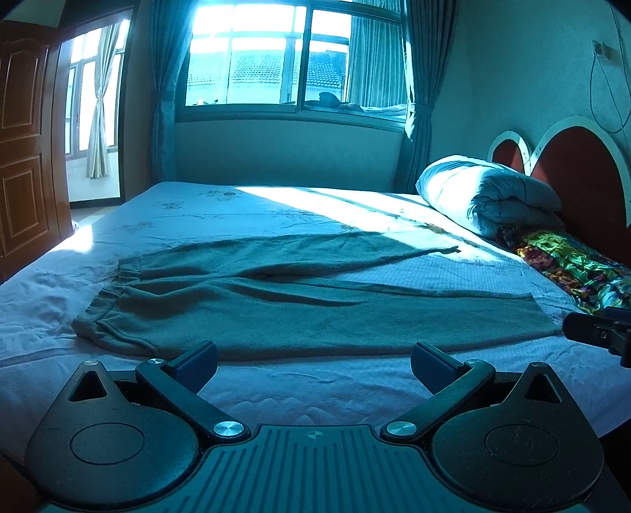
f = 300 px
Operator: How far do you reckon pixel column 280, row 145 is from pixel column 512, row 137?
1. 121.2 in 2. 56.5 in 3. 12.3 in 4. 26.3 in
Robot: 2
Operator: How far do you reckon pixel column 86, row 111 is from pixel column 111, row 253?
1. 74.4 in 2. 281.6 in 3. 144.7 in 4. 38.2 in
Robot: 3
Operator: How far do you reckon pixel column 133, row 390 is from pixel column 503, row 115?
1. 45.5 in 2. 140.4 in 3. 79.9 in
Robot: 3
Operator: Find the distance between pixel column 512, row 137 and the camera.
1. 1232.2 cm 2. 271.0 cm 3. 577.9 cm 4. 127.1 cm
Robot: 4
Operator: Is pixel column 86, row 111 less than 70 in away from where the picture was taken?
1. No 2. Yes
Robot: 1
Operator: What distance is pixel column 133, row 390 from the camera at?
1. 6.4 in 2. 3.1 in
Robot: 2
